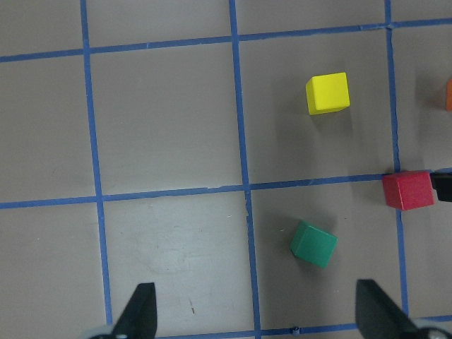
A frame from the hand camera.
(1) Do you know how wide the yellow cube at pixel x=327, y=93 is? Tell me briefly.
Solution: I'd put it at 0.058 m.
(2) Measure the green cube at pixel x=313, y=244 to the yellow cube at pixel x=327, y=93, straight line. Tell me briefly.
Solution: About 0.219 m apart.
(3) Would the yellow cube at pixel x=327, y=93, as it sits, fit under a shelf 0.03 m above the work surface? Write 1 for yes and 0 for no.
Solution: 0
